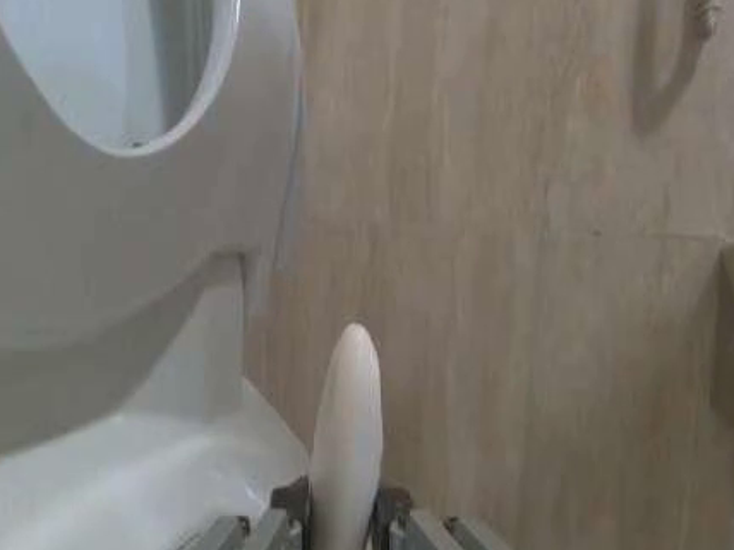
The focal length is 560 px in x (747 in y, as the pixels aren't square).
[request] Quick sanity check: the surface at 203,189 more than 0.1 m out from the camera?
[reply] Yes.
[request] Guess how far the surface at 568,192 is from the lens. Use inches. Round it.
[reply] 26 in.
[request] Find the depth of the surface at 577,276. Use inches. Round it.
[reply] 26 in.
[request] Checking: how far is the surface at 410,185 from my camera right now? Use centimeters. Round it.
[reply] 72 cm.
